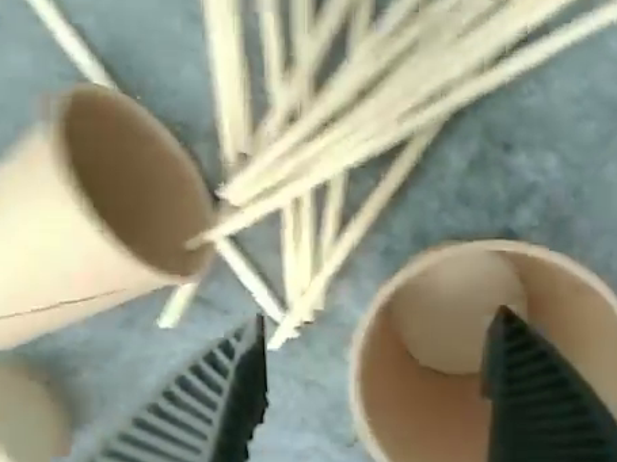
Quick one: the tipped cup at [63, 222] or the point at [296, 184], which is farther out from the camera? The point at [296, 184]
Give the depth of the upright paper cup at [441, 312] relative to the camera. 22.7 cm
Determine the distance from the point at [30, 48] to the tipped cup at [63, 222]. 9.2 cm
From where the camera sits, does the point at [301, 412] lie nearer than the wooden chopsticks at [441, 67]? Nope
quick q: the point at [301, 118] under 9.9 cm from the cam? Nope
